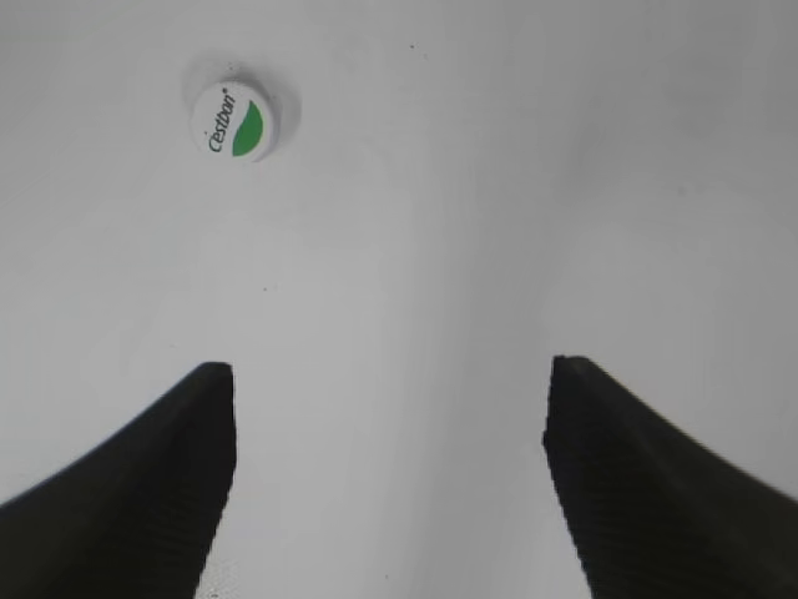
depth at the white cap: 22.4 centimeters
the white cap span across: 3.1 centimeters
